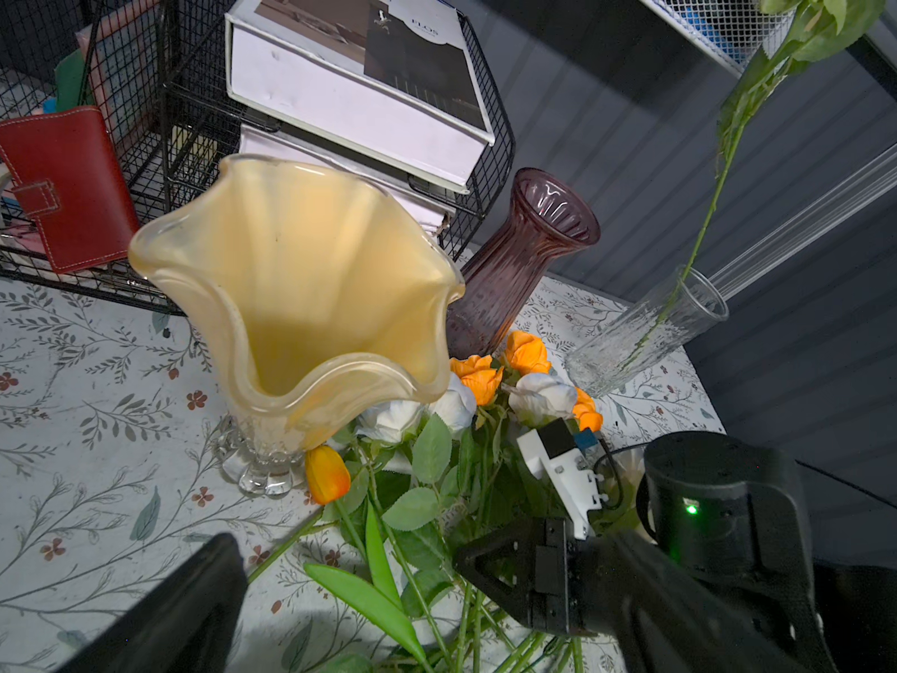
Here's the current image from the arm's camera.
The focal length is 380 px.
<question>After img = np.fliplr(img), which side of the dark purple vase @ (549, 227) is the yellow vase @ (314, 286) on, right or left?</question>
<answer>right</answer>
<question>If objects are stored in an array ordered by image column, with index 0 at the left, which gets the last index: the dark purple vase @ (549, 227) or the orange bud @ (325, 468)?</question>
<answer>the dark purple vase</answer>
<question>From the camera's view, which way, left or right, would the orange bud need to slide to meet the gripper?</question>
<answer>right</answer>
